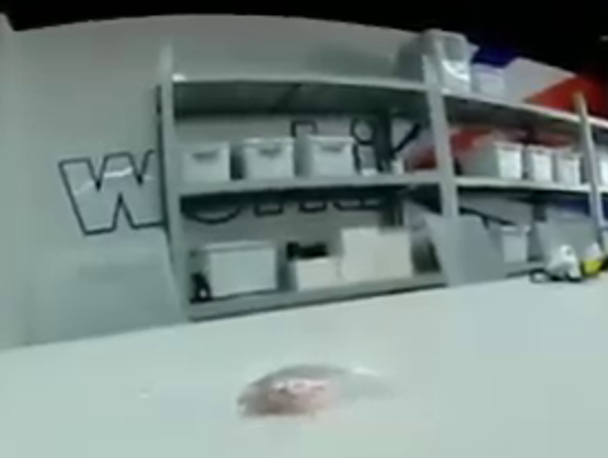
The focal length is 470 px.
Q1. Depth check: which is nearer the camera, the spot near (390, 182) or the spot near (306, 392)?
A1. spot near (306, 392)

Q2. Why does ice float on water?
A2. Ice floats because it is less dense than liquid water.

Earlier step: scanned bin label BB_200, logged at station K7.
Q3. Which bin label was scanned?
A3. The scanned bin label was BB_200.

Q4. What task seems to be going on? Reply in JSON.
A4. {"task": "unclear, possibly approaching or handling the small clear and reddish item on the white surface"}

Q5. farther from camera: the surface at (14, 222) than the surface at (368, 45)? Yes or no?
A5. no

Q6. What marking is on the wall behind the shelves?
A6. Large black-outlined lettering

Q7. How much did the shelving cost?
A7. Can't tell from the photo

